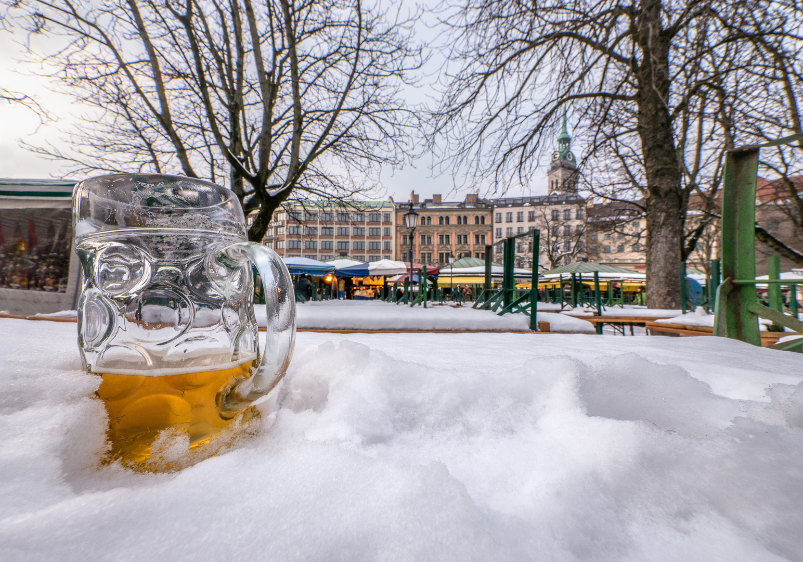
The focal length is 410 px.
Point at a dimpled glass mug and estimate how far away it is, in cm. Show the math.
Location: (174, 309)
Edge pixels: (147, 176), (201, 444)
Size in the image = sqrt((201 - 147)**2 + (444 - 176)**2) = 273 px
Real size ~ 20.7 cm
Depth = focal length * real size / size in the image = 410 * 20.7 / 273 = 31.1 cm
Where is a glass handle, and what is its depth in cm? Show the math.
Location: (272, 324)
Edge pixels: (266, 247), (266, 393)
Size in the image = 393 - 247 = 146 px
Real size ~ 10.6 cm
Depth = focal length * real size / size in the image = 410 * 10.6 / 146 = 29.8 cm
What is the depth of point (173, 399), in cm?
29.1
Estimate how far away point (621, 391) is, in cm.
32.0
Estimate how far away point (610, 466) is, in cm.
27.0
